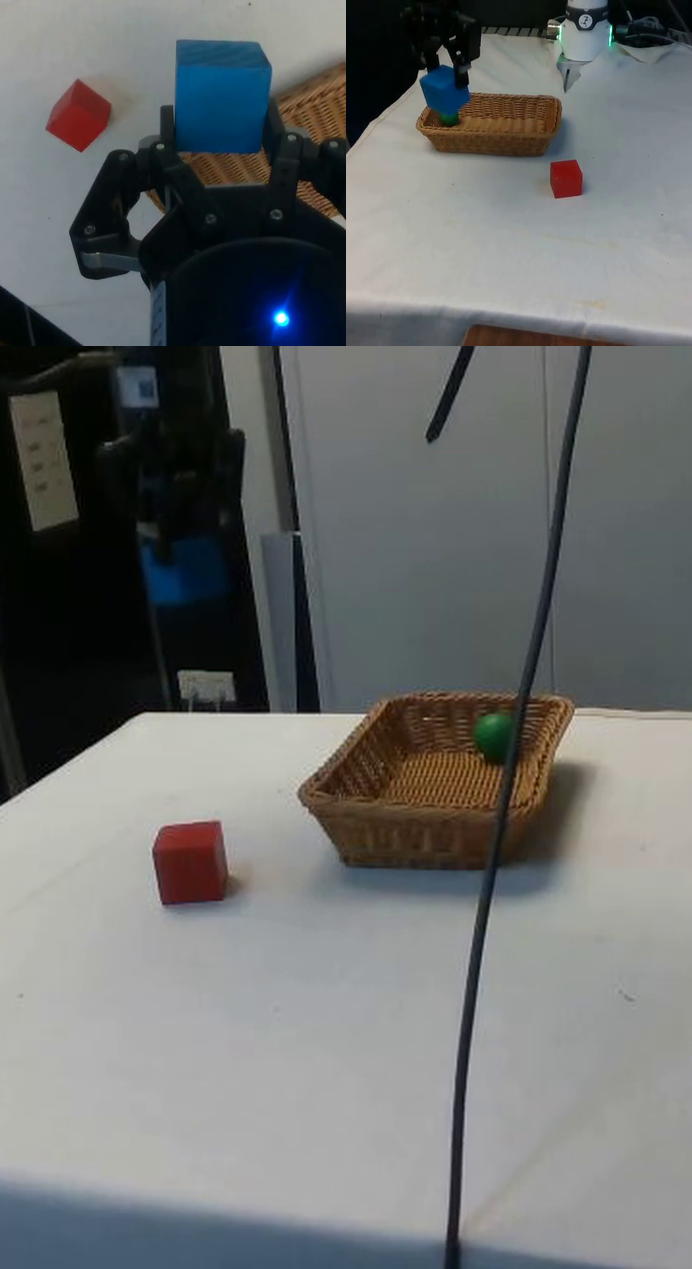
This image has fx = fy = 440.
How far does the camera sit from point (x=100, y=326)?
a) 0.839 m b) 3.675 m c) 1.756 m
a

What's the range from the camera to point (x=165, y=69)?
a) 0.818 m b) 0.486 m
b

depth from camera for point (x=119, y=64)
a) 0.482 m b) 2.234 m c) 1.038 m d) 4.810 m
a

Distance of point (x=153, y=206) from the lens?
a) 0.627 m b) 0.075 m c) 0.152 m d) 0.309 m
a

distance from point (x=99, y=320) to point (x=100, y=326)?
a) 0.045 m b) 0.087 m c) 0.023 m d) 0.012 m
c

